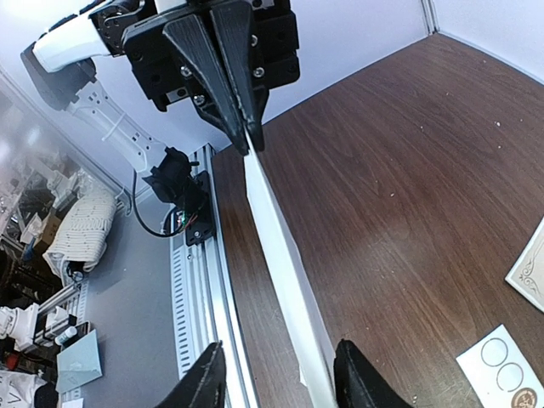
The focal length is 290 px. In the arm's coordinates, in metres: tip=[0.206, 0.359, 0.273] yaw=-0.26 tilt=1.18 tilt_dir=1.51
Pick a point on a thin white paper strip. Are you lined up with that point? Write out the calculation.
Thin white paper strip: at (310, 340)
Where the gripper would land, going straight down: (379, 387)
Offset right in the picture ≈ 0.015 m, after correcting for the viewing angle (in raw pixels, the point is left of the landing spot)
Offset up in the picture ≈ 0.002 m
Picture right, in the arm's axes = (cos(yaw), sin(yaw)) = (cos(-0.26), sin(-0.26)) = (0.966, -0.257)
Picture up, in the arm's axes = (-sin(yaw), cos(yaw)) = (0.257, 0.966)
Move = offset right × picture right + offset up × picture up = 0.015 × (0.966, -0.257) + 0.002 × (0.257, 0.966) = (0.015, -0.002) m
Target = tip + move = (0.206, 0.359) + (0.015, -0.002) = (0.221, 0.357) m
Length of the move = √(0.015² + (-0.002)²) = 0.015 m
Lined up (within 0.02 m)? 0.015 < 0.02, so yes
